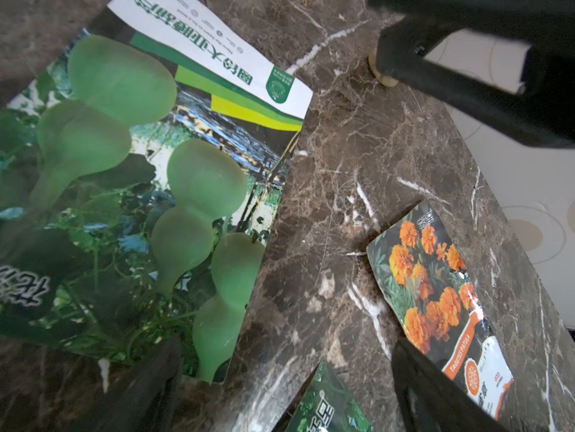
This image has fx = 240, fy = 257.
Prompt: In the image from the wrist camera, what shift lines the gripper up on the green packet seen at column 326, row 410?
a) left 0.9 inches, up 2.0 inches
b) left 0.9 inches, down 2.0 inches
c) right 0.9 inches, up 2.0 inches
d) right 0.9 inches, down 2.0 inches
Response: d

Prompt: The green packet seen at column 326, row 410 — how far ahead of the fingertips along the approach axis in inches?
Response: 0.2 inches

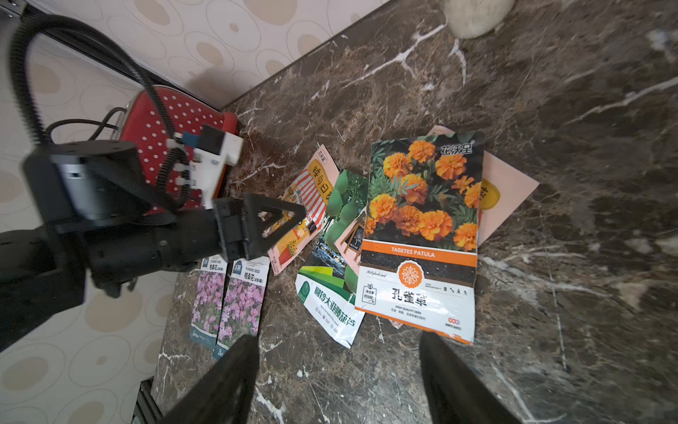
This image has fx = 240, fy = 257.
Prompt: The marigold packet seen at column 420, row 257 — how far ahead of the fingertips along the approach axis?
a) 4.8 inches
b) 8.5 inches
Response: a

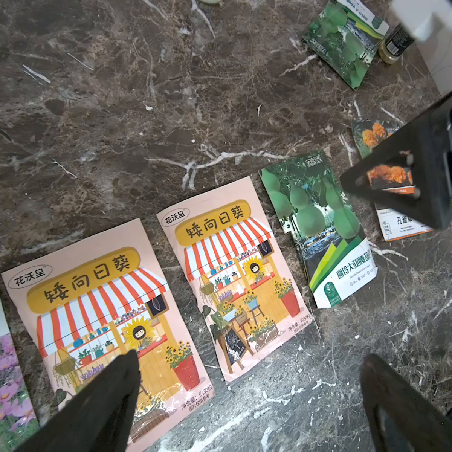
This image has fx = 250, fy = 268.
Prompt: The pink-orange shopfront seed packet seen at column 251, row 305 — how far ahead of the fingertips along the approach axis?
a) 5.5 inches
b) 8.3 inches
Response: a

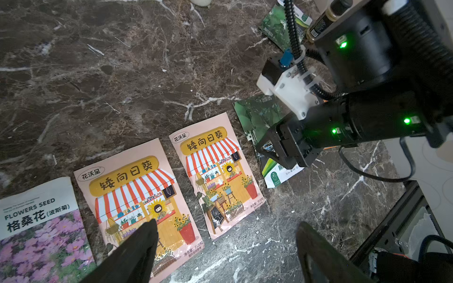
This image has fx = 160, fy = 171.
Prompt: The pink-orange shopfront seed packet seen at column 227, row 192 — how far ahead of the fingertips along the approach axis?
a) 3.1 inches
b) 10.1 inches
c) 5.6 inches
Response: c

